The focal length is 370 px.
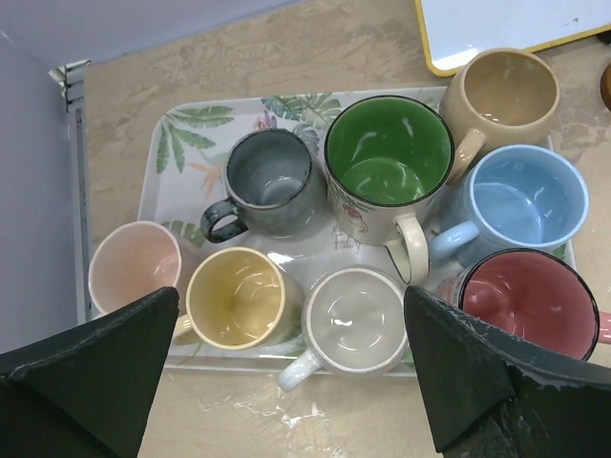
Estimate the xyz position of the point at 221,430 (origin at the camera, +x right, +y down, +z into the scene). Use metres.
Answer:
(-0.086, 0.192, 0.357)

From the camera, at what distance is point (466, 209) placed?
0.309m

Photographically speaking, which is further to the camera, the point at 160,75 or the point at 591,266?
the point at 160,75

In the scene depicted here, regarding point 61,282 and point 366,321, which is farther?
point 61,282

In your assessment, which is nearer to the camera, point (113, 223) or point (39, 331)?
point (39, 331)

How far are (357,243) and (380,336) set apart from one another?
9.5 cm

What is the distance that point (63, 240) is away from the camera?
45.8 cm

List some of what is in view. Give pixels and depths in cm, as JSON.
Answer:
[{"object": "cups", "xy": [387, 153], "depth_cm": 37.5}, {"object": "leaf-patterned tray", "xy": [191, 134], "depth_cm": 45.9}, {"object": "white cup", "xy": [353, 320], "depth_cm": 36.1}]

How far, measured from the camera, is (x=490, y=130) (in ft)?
1.047

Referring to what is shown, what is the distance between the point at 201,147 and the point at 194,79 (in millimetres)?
109

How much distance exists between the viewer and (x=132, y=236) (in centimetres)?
33.8

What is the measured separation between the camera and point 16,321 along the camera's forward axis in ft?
1.210

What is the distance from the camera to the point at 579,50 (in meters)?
0.430

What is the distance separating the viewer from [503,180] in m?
0.365

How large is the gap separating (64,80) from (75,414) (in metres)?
0.610

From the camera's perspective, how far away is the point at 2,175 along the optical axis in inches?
15.91

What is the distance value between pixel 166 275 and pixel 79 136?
265mm

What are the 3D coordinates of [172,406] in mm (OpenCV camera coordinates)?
(-138, 175, 369)
